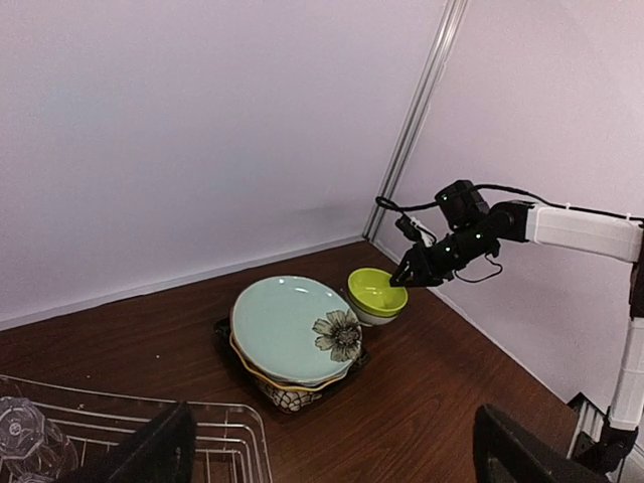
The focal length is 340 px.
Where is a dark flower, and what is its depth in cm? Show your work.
Pixel: (340, 334)
Endpoints: (316, 339), (360, 333)
Size in the image = sqrt((360 - 316)^2 + (339 - 333)^2) = 44 px
Actual size: about 6.8 cm
Depth = focal length * actual size / size in the image = 340 * 6.8 / 44 = 52.5 cm
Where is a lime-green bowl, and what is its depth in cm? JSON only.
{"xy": [372, 292], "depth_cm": 65.0}
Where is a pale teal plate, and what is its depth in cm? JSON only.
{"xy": [296, 329], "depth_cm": 49.9}
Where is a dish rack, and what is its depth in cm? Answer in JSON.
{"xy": [97, 420], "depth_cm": 32.3}
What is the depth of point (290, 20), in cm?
45.3
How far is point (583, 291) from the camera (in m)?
0.577
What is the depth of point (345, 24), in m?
0.519
